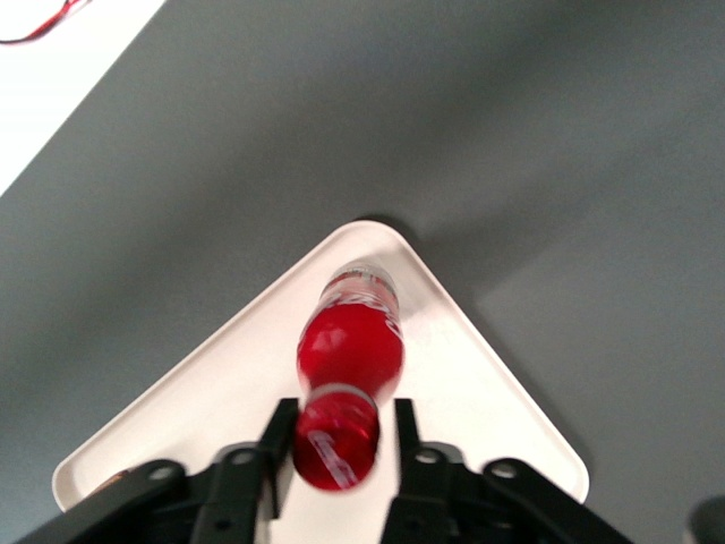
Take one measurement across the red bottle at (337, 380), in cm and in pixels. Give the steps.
Real size ≈ 3.8 cm
Edge pixels: (299, 379), (397, 383)
Apparent size = √((397 − 299)² + (383 − 379)²) = 98 px
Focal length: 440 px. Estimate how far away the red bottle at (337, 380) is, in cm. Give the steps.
Distance = focal length × real size / apparent size = 440 × 3.8 / 98 = 17.1 cm
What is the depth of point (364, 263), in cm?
29.3
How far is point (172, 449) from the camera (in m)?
0.343
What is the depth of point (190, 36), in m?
0.290
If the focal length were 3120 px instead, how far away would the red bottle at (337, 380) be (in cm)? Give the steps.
Distance = focal length × real size / apparent size = 3120 × 3.8 / 98 = 121.0 cm
